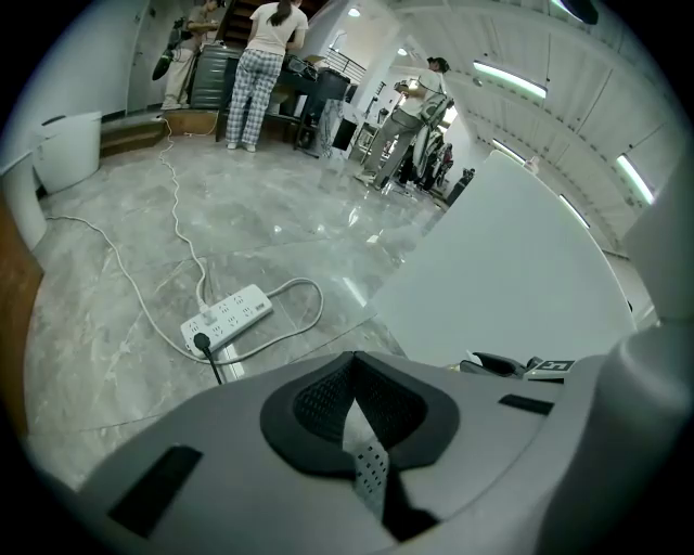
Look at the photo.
Looking at this photo, what's the depth of the marble floor near 324,216?
A. 529 mm B. 857 mm
-> B
How far is the surface at 346,143 from me, looking through this camera?
A. 1027 mm B. 7744 mm C. 2014 mm D. 3949 mm
-> C
In the actual world, the marble floor near 324,216 is how far from the surface at 286,305?
A. 578 mm B. 408 mm C. 287 mm
-> A
Estimate the distance between the camera and the surface at 286,305.
A. 446 mm B. 297 mm
-> A
I want to know how far the surface at 207,237 is from the camera.
A. 461 mm B. 108 mm C. 224 mm D. 53 mm
-> A
Let me know whether the surface at 328,321 is farther from the camera than 1000 mm.
A. No B. Yes
-> A
I'm checking: the surface at 450,256 further than 700 mm from the camera?
A. Yes B. No
-> B
